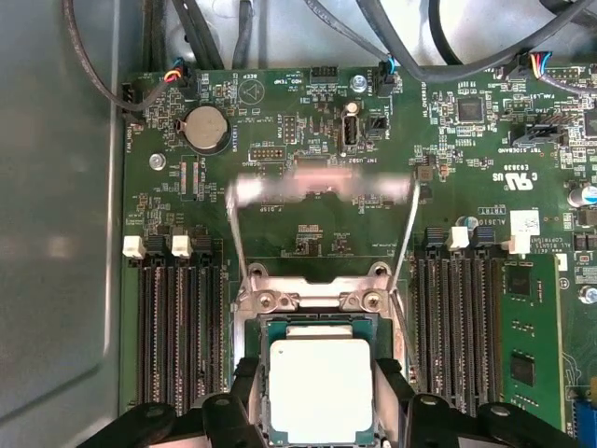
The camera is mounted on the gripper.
<question>Say the depth of the green board @ (308, 122).
[A] 0.172 m
[B] 0.757 m
[C] 0.361 m</question>
<answer>A</answer>
<question>Say the depth of the coin battery @ (206, 129).
[A] 0.964 m
[B] 0.300 m
[C] 0.538 m
[D] 0.167 m</question>
<answer>D</answer>
<question>From the camera's point of view, which is nearer: the spot at (242, 201) or the spot at (26, 238)?
[A] the spot at (26, 238)
[B] the spot at (242, 201)</question>
<answer>A</answer>
<question>Work out how far the cover @ (321, 185) is from the coin battery @ (206, 129).
[A] 0.118 m
[B] 0.058 m
[C] 0.014 m
[D] 0.028 m</question>
<answer>B</answer>
<question>Quick one: depth of the cover @ (321, 185)?
[A] 0.104 m
[B] 0.170 m</question>
<answer>B</answer>
